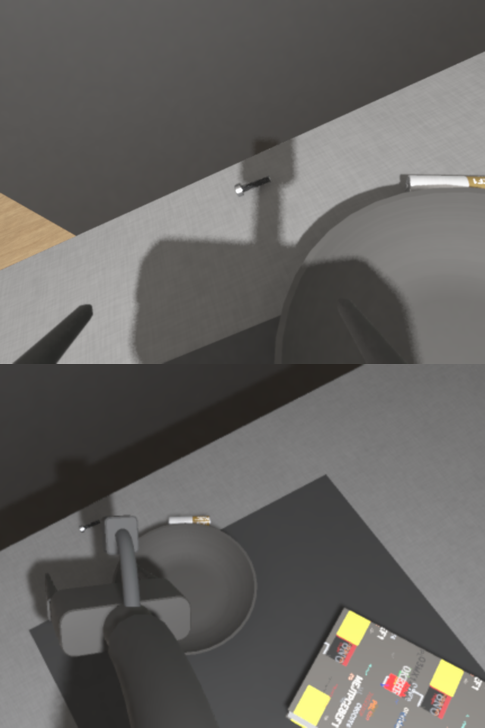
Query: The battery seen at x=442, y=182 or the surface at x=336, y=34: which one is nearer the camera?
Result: The battery seen at x=442, y=182.
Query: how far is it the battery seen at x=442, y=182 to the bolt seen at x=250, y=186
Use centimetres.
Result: Roughly 11.6 cm.
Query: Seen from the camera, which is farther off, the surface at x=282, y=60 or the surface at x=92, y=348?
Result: The surface at x=282, y=60.
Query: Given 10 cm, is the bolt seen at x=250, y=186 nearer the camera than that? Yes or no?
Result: No.
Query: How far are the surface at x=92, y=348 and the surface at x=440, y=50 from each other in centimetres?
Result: Roughly 85.0 cm.
